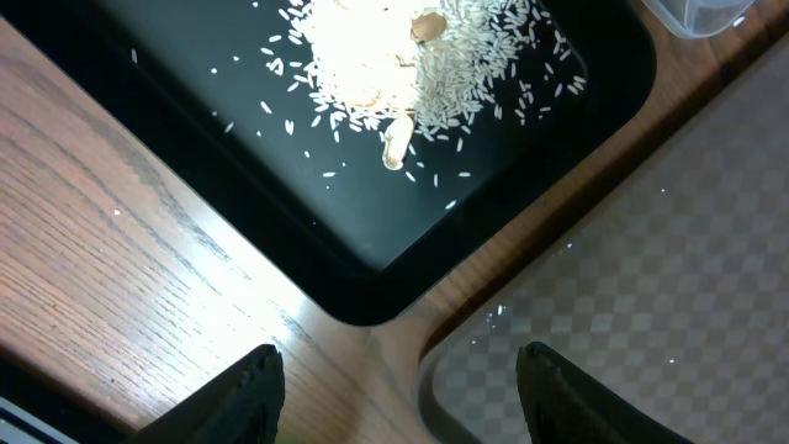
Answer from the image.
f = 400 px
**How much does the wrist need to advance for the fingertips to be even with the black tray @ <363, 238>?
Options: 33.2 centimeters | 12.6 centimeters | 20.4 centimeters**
12.6 centimeters

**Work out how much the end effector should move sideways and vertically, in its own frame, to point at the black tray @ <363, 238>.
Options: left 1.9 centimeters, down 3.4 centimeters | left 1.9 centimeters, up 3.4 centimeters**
left 1.9 centimeters, down 3.4 centimeters

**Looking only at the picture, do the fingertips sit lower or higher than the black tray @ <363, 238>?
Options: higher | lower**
lower

